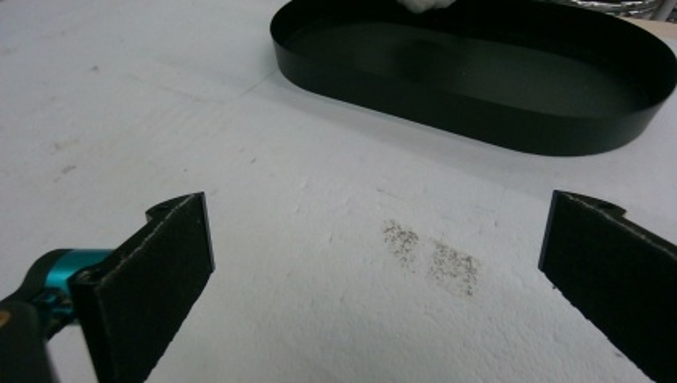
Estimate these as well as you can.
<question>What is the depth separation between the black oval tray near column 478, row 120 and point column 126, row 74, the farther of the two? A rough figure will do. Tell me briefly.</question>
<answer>Just about 10 cm.</answer>
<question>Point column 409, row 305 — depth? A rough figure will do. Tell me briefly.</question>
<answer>Maybe 16 cm.</answer>
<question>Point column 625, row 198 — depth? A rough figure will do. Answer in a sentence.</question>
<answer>The depth is 19 cm.</answer>
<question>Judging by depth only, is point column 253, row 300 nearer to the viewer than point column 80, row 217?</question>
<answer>yes</answer>
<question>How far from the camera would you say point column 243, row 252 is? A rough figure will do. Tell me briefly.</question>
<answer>18 cm, roughly.</answer>
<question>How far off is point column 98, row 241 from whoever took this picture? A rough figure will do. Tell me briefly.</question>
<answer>Roughly 19 cm.</answer>
